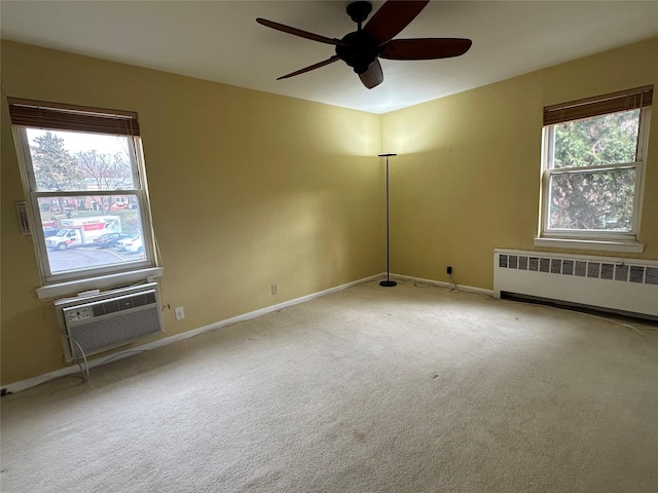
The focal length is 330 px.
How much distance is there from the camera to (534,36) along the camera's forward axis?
2.45 metres

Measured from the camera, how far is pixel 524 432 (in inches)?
66.9

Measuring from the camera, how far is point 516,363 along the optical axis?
93.6 inches

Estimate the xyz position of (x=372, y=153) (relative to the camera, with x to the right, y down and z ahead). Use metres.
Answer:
(0.63, -1.34, 4.70)

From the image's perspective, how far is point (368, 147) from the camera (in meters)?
4.62

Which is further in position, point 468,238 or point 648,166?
point 468,238

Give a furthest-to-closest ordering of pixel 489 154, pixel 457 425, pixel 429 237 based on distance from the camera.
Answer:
pixel 429 237 → pixel 489 154 → pixel 457 425

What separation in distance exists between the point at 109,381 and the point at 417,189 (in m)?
3.91

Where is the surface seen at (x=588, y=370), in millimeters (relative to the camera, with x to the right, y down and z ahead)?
(1777, 848, 2232)

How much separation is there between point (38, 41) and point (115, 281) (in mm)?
1757

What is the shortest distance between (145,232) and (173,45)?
1.51 meters

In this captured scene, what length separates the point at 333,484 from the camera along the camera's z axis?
145 cm

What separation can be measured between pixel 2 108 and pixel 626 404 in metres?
4.31

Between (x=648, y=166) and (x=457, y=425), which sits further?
(x=648, y=166)

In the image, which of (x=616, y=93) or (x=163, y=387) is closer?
(x=163, y=387)

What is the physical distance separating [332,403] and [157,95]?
2.81 meters

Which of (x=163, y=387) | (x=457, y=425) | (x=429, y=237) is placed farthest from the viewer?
(x=429, y=237)

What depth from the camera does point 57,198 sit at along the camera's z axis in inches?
96.1

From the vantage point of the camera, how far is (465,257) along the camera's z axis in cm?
408

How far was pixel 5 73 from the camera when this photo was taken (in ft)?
7.11

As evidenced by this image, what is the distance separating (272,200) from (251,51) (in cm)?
150

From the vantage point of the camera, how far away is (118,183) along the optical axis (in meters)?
2.72

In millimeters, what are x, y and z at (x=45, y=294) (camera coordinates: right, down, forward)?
(-2064, 348, 2377)
